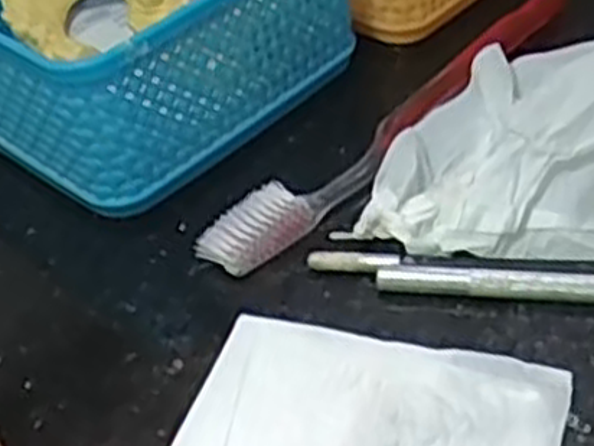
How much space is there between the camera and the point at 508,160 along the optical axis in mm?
312

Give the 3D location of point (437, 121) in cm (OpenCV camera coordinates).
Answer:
(4.7, -3.4, 34.4)

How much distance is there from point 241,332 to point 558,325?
0.090m

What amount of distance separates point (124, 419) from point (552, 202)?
139 millimetres

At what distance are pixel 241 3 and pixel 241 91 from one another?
0.032 metres

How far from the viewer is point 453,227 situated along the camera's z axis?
1.018ft

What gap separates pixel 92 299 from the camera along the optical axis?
32.7 cm

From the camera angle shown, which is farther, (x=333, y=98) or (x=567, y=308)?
(x=333, y=98)

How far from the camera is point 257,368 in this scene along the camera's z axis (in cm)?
29.0

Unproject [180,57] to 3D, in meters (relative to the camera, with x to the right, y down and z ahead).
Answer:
(-0.037, -0.053, 0.334)

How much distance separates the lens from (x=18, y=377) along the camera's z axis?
1.007ft

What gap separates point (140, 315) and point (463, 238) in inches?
3.95

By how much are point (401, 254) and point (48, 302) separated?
4.38 inches

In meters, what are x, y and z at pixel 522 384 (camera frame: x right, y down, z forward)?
(0.060, 0.043, 0.280)

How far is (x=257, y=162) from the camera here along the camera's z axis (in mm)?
366

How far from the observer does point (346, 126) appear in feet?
1.252

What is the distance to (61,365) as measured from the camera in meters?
0.308

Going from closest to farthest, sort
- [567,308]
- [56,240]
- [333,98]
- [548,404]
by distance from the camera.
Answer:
[548,404], [567,308], [56,240], [333,98]

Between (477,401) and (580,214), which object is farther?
(580,214)

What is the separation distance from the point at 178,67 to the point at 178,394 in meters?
0.106

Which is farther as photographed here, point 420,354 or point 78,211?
point 78,211

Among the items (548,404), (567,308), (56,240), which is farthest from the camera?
(56,240)

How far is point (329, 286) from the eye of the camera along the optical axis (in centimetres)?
31.9
